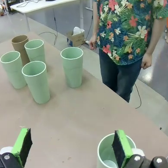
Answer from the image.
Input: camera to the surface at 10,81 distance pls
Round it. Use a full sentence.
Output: In camera coordinates, the surface at 10,81 has a depth of 26 inches.
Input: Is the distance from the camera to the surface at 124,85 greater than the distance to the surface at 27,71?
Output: Yes
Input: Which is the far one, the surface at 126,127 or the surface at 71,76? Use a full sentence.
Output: Of the surface at 126,127 and the surface at 71,76, the camera is farther from the surface at 71,76.
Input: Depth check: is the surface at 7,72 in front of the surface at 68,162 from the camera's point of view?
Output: No
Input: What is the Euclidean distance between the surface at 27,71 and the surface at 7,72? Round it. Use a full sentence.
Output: The real-world distance between the surface at 27,71 and the surface at 7,72 is approximately 5 inches.
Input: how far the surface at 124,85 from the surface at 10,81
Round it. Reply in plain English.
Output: Straight-line distance, the surface at 124,85 to the surface at 10,81: 29 inches.
